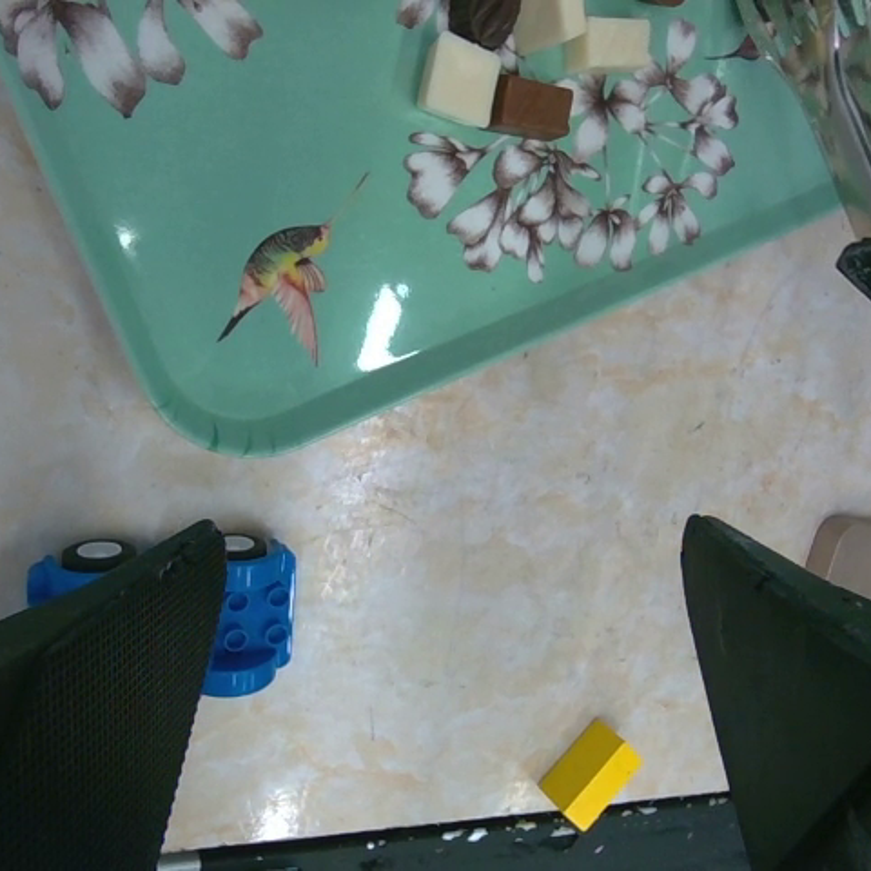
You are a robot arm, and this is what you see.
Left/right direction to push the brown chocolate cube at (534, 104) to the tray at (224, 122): left.
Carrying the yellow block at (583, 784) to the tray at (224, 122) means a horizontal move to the left in the frame.
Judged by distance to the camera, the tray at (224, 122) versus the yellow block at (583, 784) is closer.
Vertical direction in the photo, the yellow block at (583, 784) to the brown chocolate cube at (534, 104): up.
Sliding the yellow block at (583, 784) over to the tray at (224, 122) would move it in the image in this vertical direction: up.
